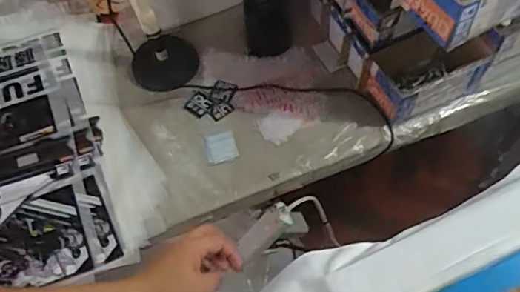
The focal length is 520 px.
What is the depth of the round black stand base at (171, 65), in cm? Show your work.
Opposite edges: (131, 62), (199, 62)
Real span ≈ 11.2 cm
Apparent span = 199 − 131 = 68 px
Depth = focal length × real span / apparent span = 520 × 11.2 / 68 = 85.6 cm
